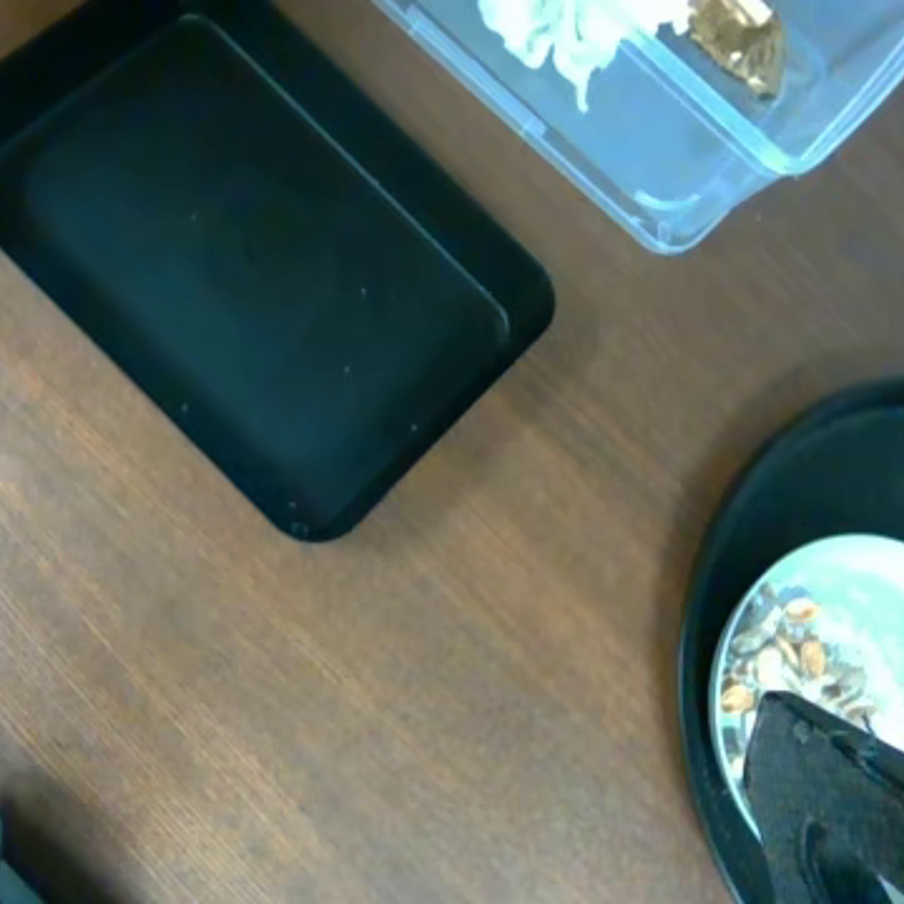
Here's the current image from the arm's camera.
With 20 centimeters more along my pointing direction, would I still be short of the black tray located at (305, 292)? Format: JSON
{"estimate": true}
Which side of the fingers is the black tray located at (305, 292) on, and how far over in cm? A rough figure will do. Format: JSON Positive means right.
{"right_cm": -3}
